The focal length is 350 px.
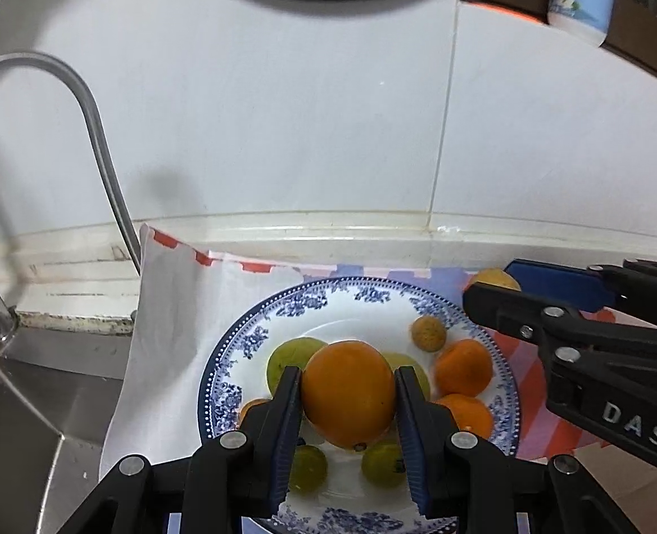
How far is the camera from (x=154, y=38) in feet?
0.655

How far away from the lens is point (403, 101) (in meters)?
0.238

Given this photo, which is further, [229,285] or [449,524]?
[229,285]

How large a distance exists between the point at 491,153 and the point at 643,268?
182 mm

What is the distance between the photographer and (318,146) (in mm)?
265

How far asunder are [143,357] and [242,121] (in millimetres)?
189

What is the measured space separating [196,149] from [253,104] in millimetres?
63

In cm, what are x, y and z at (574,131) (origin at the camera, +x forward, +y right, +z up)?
(23.7, 21.9, 12.7)

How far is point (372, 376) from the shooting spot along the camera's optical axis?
0.104 metres

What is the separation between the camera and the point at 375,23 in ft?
0.656

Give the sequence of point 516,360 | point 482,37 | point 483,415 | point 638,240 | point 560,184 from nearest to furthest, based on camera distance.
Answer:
1. point 483,415
2. point 482,37
3. point 516,360
4. point 560,184
5. point 638,240

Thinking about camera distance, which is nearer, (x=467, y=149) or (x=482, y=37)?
(x=482, y=37)

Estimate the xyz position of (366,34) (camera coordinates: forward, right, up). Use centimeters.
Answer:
(20.6, 2.4, 16.8)

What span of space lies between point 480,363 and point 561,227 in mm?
204

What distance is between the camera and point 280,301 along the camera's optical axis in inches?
11.19

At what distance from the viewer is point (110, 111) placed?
0.769 feet

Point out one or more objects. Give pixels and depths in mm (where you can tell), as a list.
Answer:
- white tiled wall (295,120): 251 mm
- cloth (166,299): 231 mm
- blue-patterned plate (262,339): 258 mm
- brownish-yellow rough-skinned fruit (493,278)

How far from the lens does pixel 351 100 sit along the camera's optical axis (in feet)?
0.787
